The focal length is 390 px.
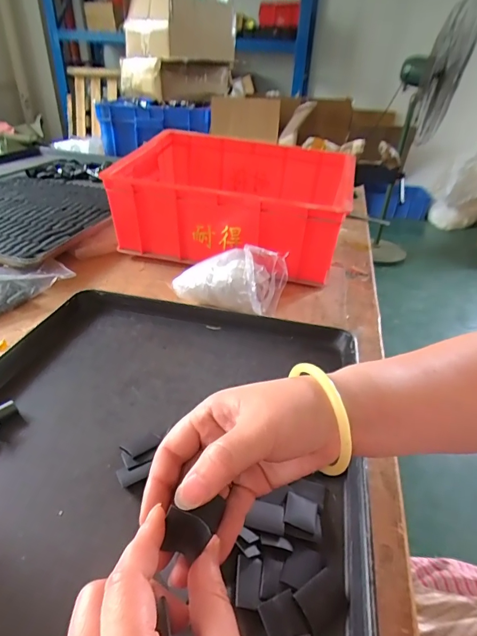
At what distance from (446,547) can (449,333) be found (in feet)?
3.90

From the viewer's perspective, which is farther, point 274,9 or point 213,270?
point 274,9

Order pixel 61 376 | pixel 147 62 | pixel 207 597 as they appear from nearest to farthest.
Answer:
pixel 207 597 < pixel 61 376 < pixel 147 62

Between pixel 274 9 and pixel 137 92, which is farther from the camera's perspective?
pixel 274 9

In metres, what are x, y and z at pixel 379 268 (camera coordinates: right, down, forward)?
(0.904, -0.317, 2.490)

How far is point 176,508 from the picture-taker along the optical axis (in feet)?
0.64

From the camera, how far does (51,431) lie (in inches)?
14.74

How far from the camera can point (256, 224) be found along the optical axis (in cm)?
62.4

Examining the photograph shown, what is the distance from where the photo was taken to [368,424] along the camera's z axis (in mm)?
242

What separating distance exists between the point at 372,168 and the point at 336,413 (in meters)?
1.12

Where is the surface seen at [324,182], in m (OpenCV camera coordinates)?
(0.181, -0.288, 0.820)

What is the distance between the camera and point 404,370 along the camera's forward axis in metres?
0.27

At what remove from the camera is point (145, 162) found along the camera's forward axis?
0.72 metres

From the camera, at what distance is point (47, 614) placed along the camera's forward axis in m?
0.26

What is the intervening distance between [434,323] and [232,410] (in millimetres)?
2028

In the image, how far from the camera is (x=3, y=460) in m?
0.35

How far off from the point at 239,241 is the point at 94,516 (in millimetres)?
448

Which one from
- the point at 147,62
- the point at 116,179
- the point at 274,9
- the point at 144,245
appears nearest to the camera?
the point at 116,179

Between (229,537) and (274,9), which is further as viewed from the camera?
(274,9)

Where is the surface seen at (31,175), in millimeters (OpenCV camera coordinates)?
(-540, -371, 1010)

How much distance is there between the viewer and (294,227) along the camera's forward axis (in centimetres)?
61.0

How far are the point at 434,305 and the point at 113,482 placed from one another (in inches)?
83.72

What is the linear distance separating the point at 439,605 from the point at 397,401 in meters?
0.25
